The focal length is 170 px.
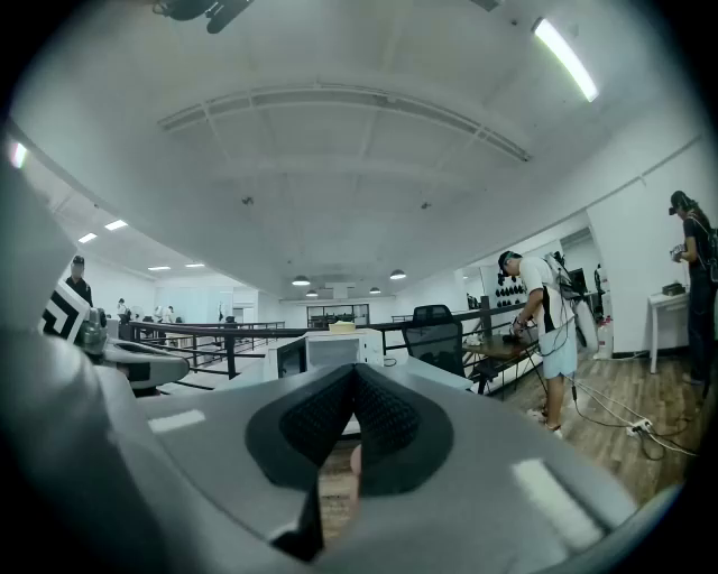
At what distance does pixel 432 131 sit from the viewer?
1.95 m

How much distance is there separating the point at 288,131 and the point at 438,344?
3.25 metres

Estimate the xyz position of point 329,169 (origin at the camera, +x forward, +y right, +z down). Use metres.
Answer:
(2.667, -0.487, -1.979)

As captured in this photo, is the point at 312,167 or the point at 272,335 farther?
the point at 312,167

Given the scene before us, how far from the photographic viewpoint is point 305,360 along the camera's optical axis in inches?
32.80

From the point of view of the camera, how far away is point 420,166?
8.653 feet

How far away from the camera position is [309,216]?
3756 mm

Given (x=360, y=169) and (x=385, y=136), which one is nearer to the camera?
(x=385, y=136)

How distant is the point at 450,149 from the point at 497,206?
4.993ft

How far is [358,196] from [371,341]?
3223 mm

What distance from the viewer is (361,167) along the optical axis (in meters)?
2.67

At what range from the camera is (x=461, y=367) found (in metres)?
1.22

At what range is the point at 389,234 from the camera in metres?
4.64

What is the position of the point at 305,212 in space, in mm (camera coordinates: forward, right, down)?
(3616, -1159, -1579)

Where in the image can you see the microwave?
[333, 350]

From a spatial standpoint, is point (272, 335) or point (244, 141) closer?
point (272, 335)

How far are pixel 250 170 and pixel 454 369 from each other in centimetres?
393.4

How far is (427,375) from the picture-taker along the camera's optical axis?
828 mm
